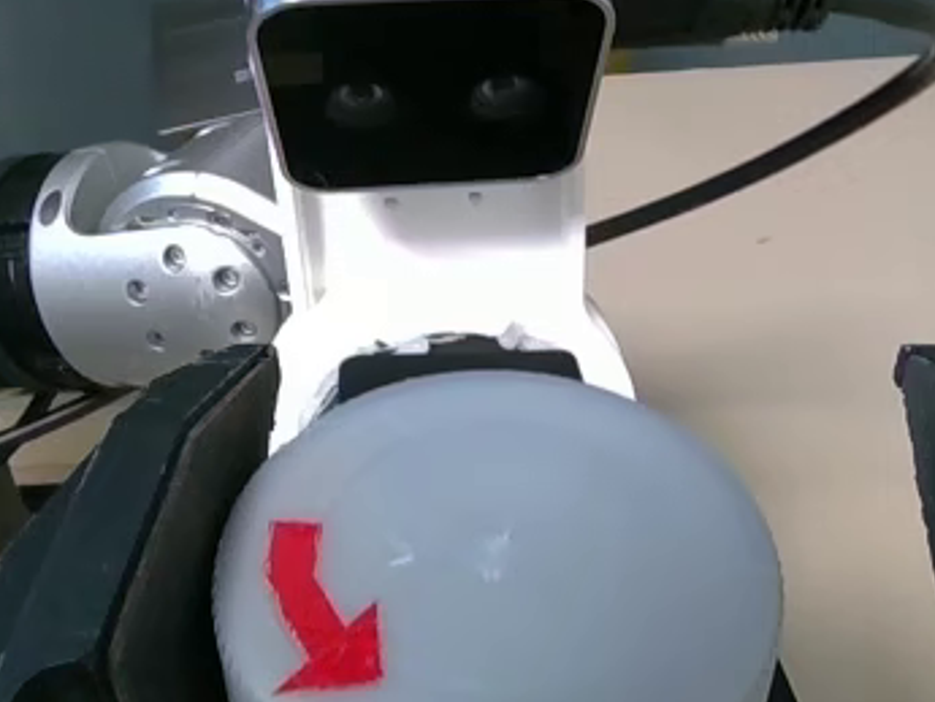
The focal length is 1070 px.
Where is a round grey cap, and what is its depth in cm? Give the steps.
Position in the image: (497, 578)
Endpoints: (217, 629), (778, 581)
Size in the image = sqrt((778 - 217)^2 + (629 - 581)^2) = 563 px
True size ≈ 5.2 cm
Distance = focal length * true size / size in the image = 1070 * 5.2 / 563 = 9.9 cm
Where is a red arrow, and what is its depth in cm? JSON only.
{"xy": [340, 649], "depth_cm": 9.3}
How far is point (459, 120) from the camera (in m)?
0.161
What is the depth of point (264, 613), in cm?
9.6
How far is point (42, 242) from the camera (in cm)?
24.2
